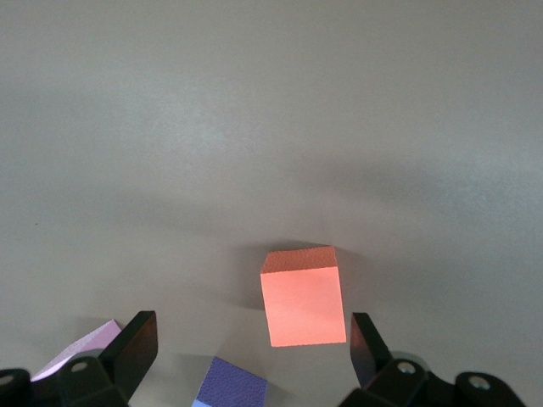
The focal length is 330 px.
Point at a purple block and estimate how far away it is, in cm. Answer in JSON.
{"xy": [229, 386], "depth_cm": 30.6}
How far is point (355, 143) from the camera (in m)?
0.287
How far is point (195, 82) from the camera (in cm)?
28.9
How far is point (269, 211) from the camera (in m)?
0.303
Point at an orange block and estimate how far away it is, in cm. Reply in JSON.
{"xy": [299, 279], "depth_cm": 24.9}
